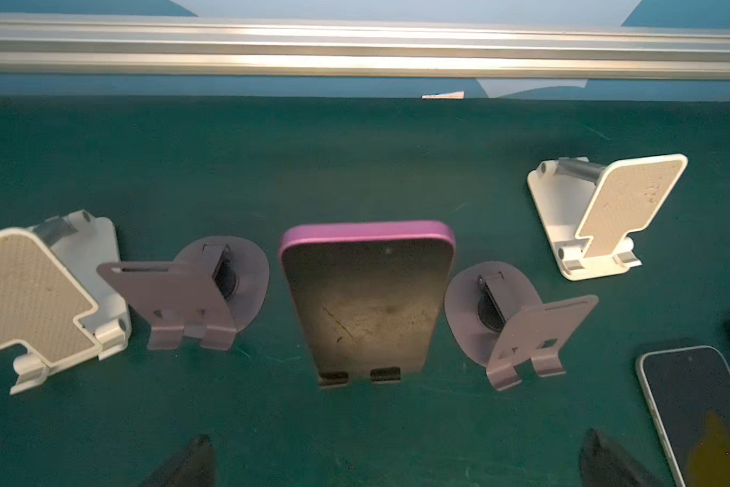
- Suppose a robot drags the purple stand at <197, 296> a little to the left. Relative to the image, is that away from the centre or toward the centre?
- Away from the centre.
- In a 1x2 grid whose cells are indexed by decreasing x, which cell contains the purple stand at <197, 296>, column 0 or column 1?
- Column 1.
